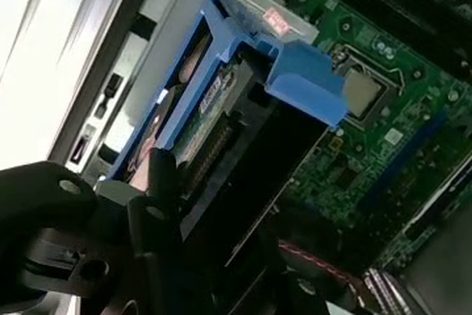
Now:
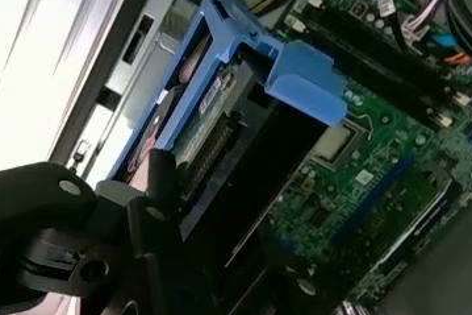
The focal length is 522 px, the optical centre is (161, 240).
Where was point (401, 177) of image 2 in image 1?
[433, 134]
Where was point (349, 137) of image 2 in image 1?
[379, 93]
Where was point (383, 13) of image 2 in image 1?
out of view
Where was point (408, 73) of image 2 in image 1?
[442, 23]
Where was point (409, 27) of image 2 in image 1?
out of view
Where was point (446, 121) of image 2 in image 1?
out of view
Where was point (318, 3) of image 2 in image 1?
out of view
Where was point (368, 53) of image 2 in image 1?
[402, 2]
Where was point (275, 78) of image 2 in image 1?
on the gripper
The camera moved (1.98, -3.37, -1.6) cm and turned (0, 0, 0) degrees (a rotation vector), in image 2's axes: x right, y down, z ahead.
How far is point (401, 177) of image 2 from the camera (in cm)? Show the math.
Match in image 1: (433, 134)
Lens distortion: small
Without the rotation = (433, 134) rotated by (0, 0, 0) degrees = (433, 134)
Shift in y = 134 - 177 = -43 px
Pixels from centre = 134 - 240 = -106 px
Depth = (focal length * move down - pixels from centre * move ahead) / shift = (522 * (-3.37) - (-106) * (-1.6)) / (-43) = (-1759.14 - 169.6) / (-43) = -1928.74 / (-43) = 44.9 cm
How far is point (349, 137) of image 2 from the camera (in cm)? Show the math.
Match in image 1: (379, 93)
Lens distortion: small
Without the rotation = (379, 93) rotated by (0, 0, 0) degrees = (379, 93)
Shift in y = 93 - 137 = -44 px
Pixels from centre = 93 - 240 = -147 px
Depth = (focal length * move down - pixels from centre * move ahead) / shift = (522 * (-3.37) - (-147) * (-1.6)) / (-44) = (-1759.14 - 235.2) / (-44) = -1994.34 / (-44) = 45.3 cm
